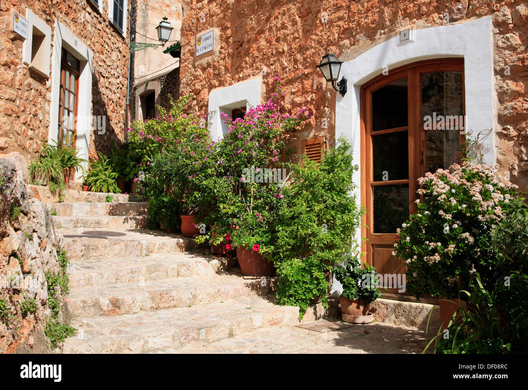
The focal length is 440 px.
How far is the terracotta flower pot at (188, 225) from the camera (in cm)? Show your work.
Edges: (189, 215), (189, 236)
True span ≈ 33.1 cm
Span in pixels = 236 - 215 = 21 px
Distance from the camera = focal length × true span / span in pixels = 440 × 33.1 / 21 = 693.5 cm
